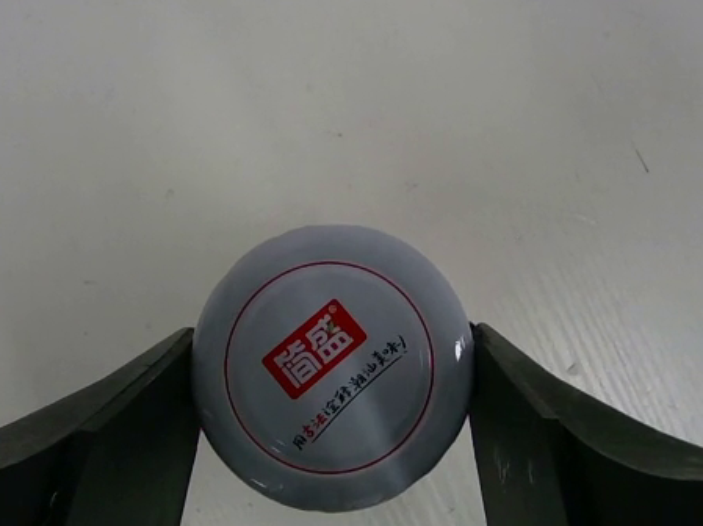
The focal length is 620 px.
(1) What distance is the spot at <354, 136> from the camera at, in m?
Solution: Depth: 0.237 metres.
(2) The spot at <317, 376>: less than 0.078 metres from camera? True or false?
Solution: false
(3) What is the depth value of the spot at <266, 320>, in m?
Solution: Maybe 0.129 metres.
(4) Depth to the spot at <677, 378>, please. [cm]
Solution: 21.8 centimetres or so.
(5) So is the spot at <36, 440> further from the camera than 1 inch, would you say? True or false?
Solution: true
